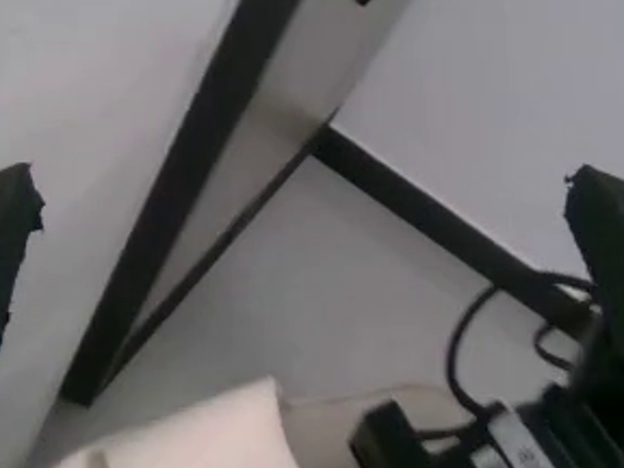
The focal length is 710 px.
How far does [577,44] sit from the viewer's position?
108.8 cm

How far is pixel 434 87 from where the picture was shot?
1.142 metres

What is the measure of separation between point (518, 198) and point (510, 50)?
0.802 ft

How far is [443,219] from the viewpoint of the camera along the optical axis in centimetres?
125.1

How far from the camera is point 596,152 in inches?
45.69

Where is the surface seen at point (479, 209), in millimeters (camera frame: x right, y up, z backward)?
(279, 44, -1224)

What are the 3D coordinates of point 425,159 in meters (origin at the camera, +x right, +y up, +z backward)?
(0.188, 0.129, -1.223)

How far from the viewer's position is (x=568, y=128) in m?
1.161

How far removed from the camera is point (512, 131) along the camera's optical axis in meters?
1.188

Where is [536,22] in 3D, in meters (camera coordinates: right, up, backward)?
(0.334, 0.320, -1.088)

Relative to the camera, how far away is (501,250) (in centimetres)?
122.4

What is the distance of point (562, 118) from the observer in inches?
45.38

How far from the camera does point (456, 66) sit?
3.736ft
